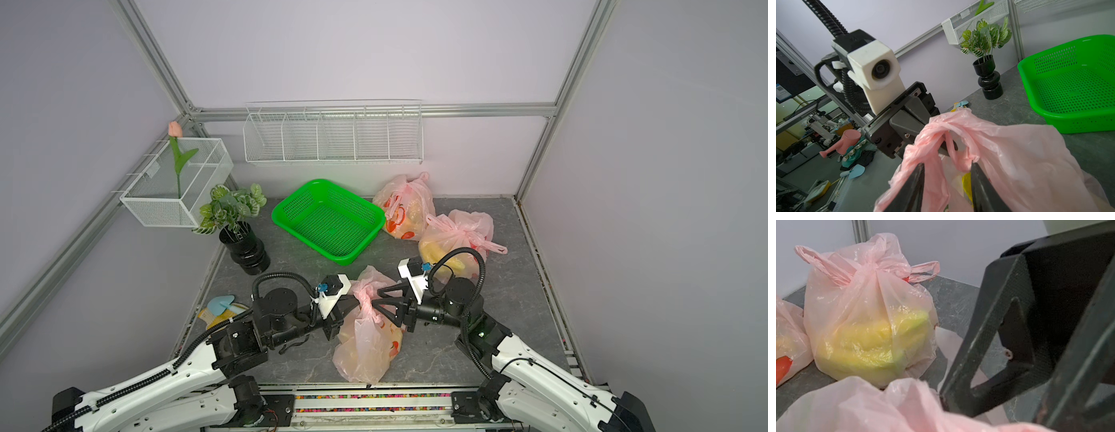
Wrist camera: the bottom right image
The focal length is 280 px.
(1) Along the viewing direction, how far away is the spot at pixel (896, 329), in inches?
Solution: About 16.4in from the camera.
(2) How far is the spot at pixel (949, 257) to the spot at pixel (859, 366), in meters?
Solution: It comes to 0.462m.
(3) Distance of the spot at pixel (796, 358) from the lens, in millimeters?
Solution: Approximately 443mm.
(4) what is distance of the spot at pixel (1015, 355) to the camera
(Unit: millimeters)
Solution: Estimated at 153mm.
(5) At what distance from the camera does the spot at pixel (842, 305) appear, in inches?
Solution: Around 16.3in.
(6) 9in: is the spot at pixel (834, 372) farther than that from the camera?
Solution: yes
